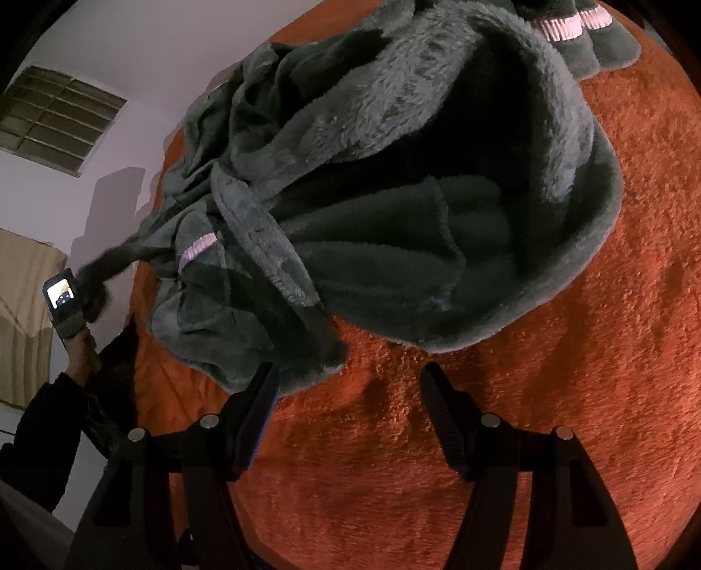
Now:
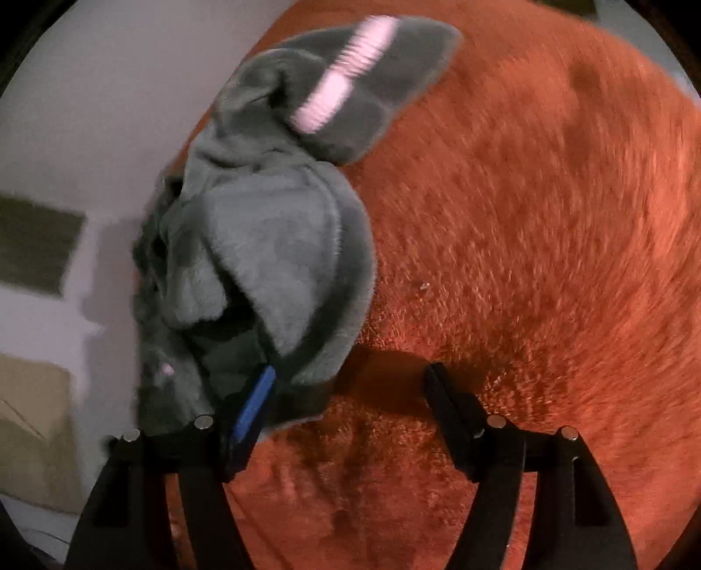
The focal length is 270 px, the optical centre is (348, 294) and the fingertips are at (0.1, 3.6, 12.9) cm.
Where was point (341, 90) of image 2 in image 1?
[579, 31]
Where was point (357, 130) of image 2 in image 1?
[582, 62]
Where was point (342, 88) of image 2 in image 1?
[579, 30]
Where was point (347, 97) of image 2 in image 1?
[577, 38]
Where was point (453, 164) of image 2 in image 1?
[646, 128]
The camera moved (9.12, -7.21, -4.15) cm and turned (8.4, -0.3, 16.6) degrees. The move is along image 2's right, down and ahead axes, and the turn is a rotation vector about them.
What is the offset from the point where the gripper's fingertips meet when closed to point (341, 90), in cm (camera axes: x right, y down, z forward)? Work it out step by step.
In image 1: (579, 31)
Lens distortion: too large to triangulate
Depth ≈ 11.7 cm
Right of the camera ≈ -0.4 cm
Down from the camera ≈ -11.2 cm
From the fingertips = (right, down, depth) - fingertips = (-0.4, -11.2, 11.7) - (0.1, 3.6, 12.9) = (-0.5, -14.8, -1.2) cm
Is that point where the fingertips would close? no
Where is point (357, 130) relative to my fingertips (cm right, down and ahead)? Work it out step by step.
In image 1: (582, 62)
Lens distortion: too large to triangulate
Depth ≈ 13.7 cm
Right of the camera ≈ 0.5 cm
Down from the camera ≈ -9.6 cm
From the fingertips = (right, down, depth) - fingertips = (0.5, -9.6, 13.7) - (0.1, 3.6, 12.9) = (0.4, -13.2, 0.8) cm
Is that point where the fingertips would close? no
